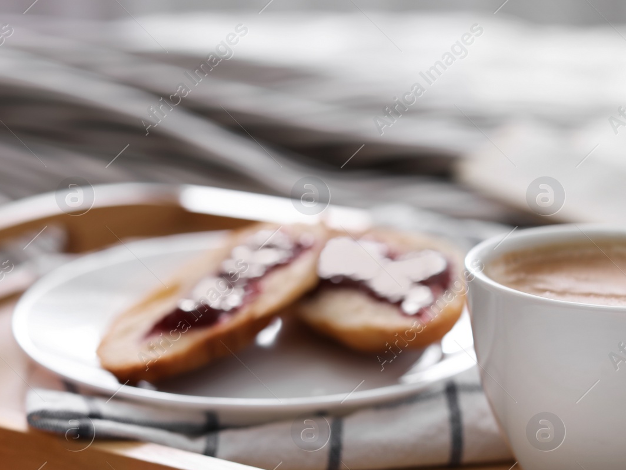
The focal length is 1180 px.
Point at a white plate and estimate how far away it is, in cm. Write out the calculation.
Position in the image: (232, 379)
Endpoints: (17, 303), (469, 367)
Apparent size = √((469 - 17)² + (367 - 303)²) = 457 px
Physical size ≈ 17.2 cm
Distance from the camera = focal length × physical size / apparent size = 1180 × 17.2 / 457 = 44.4 cm
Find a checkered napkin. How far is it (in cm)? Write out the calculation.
Position in the image: (301, 437)
Endpoints: (30, 422), (501, 437)
Apparent size = √((501 - 30)² + (437 - 422)²) = 471 px
Physical size ≈ 15.5 cm
Distance from the camera = focal length × physical size / apparent size = 1180 × 15.5 / 471 = 38.8 cm
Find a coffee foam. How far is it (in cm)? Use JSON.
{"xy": [621, 273], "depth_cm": 37.9}
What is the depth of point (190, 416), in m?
0.394
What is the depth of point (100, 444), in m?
0.372
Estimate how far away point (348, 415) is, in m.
0.400
